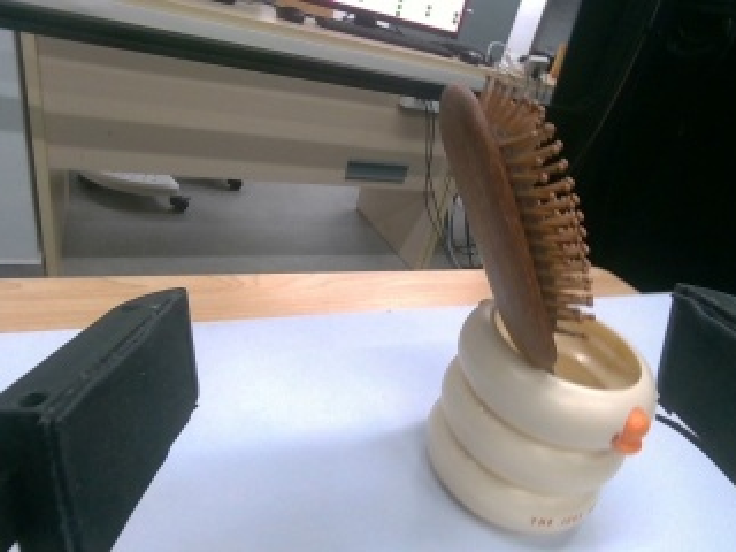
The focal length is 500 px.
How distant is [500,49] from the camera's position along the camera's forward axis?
1747 millimetres

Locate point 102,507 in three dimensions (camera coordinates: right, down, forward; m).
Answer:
(-0.035, 0.031, 0.066)

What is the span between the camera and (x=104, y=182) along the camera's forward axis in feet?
5.792

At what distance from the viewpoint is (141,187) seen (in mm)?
1782

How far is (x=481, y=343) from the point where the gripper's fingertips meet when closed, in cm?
14.4

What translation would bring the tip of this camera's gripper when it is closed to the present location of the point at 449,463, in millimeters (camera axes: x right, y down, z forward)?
(33, 94, 155)

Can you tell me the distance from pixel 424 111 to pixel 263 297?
1.230 meters

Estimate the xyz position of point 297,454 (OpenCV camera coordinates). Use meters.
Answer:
(-0.039, 0.100, 0.280)

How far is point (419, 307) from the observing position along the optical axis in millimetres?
466

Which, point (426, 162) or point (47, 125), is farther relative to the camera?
point (426, 162)

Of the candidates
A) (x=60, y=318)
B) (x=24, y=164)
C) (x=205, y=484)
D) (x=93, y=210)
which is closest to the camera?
(x=205, y=484)

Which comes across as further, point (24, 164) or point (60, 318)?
point (24, 164)

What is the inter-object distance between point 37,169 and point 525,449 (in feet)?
4.369

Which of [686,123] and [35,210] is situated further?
[686,123]

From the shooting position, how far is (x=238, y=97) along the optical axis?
129.7 centimetres

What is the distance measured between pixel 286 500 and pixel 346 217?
1.935 m

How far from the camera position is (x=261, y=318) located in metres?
0.400

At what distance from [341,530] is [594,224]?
57.55 inches

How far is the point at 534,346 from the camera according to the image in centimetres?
21.5

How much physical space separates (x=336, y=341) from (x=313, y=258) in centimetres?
143.5

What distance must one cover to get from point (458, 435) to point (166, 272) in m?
1.428

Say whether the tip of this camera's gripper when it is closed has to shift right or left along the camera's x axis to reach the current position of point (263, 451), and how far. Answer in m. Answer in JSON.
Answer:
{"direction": "left", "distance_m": 0.069}

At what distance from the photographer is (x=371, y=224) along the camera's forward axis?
2153 mm

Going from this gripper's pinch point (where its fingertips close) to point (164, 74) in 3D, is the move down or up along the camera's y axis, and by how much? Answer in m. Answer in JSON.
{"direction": "up", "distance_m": 0.491}

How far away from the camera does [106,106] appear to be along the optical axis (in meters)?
1.199

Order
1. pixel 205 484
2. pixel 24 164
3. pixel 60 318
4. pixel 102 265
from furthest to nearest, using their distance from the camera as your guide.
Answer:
pixel 102 265
pixel 24 164
pixel 60 318
pixel 205 484

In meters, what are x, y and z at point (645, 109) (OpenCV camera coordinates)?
(0.754, -0.454, 1.339)
